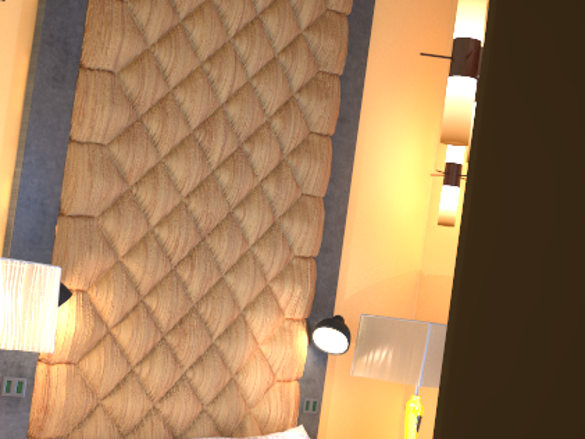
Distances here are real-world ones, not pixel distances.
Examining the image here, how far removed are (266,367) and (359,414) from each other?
0.85 m

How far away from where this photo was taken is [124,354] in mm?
5039

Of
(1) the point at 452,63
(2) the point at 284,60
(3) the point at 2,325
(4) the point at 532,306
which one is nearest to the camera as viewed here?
(4) the point at 532,306

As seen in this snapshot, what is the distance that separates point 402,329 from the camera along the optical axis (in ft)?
18.8

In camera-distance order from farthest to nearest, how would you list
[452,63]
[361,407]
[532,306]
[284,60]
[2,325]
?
[361,407] > [284,60] > [2,325] > [452,63] > [532,306]

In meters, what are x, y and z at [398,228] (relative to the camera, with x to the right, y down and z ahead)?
(0.55, 0.05, 6.42)

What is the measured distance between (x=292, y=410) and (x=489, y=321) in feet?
17.3

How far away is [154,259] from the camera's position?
509 centimetres

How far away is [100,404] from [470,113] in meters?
2.09

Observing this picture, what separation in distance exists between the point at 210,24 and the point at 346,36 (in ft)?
2.92

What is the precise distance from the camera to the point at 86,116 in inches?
190

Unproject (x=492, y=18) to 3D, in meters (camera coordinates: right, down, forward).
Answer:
(0.09, -0.09, 0.54)

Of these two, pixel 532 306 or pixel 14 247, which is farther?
pixel 14 247

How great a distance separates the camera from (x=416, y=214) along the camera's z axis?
21.4ft

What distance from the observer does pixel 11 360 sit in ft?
15.3

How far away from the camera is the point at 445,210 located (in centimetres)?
622

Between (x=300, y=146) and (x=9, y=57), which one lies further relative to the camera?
(x=300, y=146)

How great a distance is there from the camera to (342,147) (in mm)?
5993

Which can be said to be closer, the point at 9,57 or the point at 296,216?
the point at 9,57

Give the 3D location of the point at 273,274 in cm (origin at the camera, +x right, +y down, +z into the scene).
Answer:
(-9, 25, 564)

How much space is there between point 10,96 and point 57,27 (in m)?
0.33

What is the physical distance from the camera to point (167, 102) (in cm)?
513

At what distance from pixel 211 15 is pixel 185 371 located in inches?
60.2
